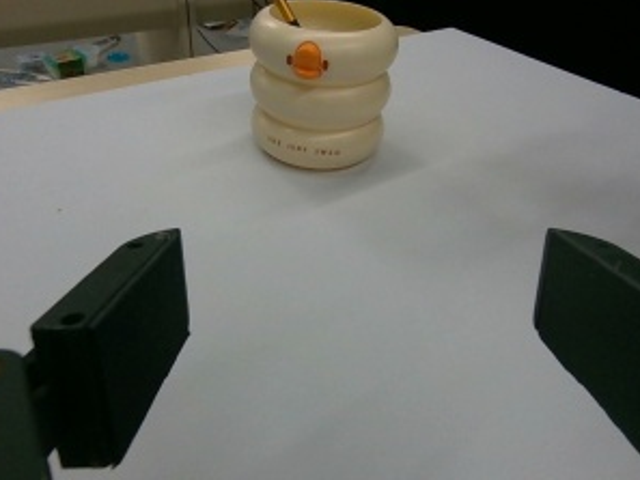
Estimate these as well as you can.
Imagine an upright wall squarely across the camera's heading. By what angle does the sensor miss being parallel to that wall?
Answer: Around 41°
